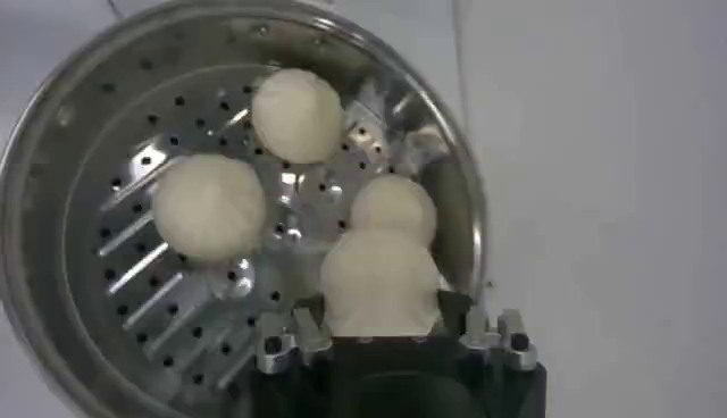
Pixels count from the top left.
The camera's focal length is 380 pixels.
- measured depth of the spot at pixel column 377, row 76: 12 inches
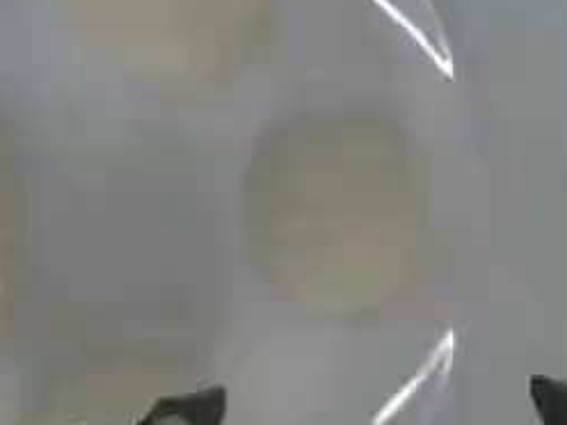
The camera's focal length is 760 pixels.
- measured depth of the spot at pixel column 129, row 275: 12 inches
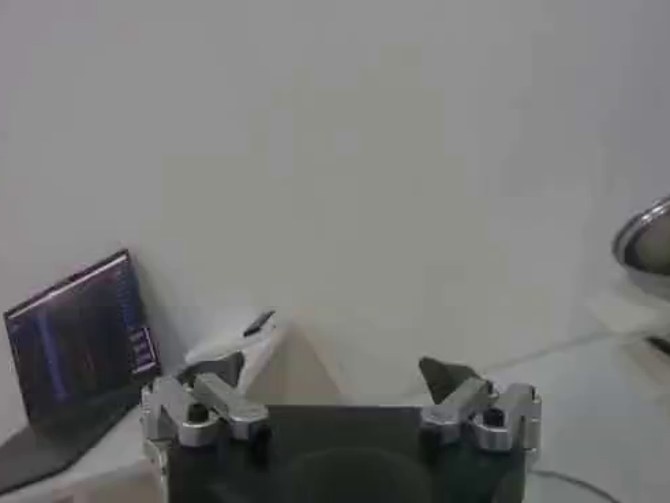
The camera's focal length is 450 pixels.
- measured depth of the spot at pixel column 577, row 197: 27 inches
